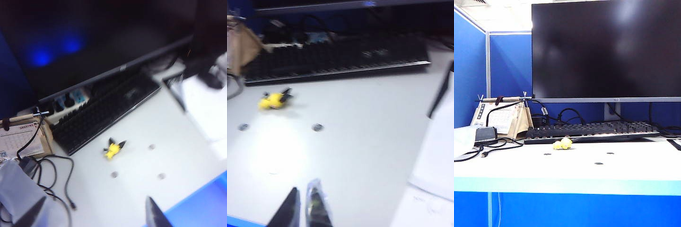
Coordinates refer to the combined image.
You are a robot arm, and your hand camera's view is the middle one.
Input: How much more forward travel do the fingers need to be level with the doll seen at (275, 100)?
Output: 36.6 cm.
Input: How far is the doll seen at (275, 100) laterally from where the fingertips are?
Output: Left by 10.5 cm.
